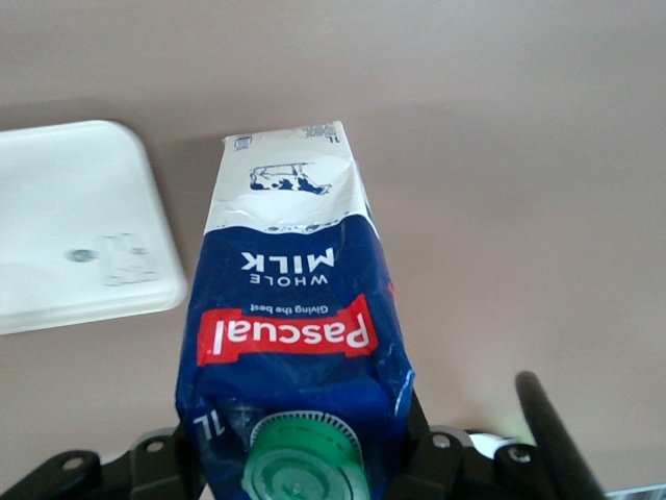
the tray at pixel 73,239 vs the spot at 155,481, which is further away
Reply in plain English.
For the tray at pixel 73,239 versus the spot at 155,481, the deeper object is the tray at pixel 73,239.
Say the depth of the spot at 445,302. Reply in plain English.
The z-distance from the camera to the spot at 445,302 is 53.0 centimetres.
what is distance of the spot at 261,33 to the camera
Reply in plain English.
Looking through the camera, the spot at 261,33 is about 37.2 centimetres away.
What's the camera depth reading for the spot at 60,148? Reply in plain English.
Judging by eye, the spot at 60,148 is 39.4 centimetres from the camera.
